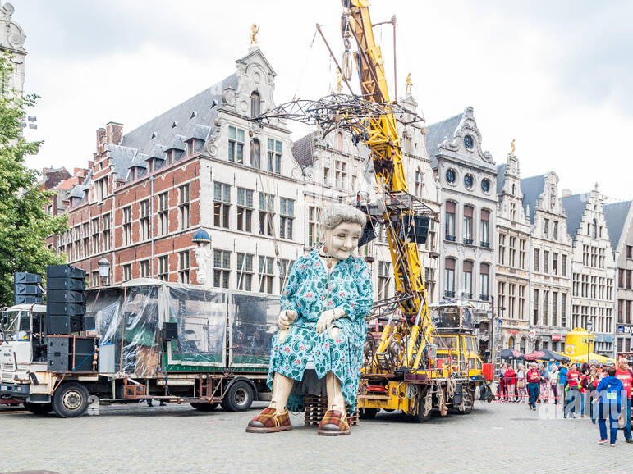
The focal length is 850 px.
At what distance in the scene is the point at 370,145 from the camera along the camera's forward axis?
2035cm

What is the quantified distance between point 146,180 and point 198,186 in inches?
219

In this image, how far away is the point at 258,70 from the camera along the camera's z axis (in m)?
41.9

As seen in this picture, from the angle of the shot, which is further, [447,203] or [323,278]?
[447,203]

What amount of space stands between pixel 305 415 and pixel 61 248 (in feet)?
132

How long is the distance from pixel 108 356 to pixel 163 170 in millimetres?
21523

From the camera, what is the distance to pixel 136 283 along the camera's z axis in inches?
868

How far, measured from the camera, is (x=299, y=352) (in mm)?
16500

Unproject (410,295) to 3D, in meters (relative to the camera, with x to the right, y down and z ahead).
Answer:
(2.31, 1.45, 20.86)

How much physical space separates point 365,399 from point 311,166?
82.7ft

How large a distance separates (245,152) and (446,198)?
51.3 ft

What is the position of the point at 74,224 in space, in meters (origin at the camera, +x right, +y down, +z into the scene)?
(-14.90, -0.79, 52.70)

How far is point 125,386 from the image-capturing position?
2153 centimetres

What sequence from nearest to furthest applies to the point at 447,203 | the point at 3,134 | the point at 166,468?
the point at 166,468
the point at 3,134
the point at 447,203

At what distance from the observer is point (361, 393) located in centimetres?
2088

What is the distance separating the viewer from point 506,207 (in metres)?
56.7

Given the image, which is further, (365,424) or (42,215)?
(42,215)

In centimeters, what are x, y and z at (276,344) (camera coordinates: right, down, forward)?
(-79, 212, 1684)

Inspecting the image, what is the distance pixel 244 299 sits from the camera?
79.6 ft

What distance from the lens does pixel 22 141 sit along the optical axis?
26.9m

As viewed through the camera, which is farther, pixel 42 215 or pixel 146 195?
pixel 146 195

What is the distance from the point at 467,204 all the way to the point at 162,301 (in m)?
34.1

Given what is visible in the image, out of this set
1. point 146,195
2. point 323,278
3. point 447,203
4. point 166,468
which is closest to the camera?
point 166,468
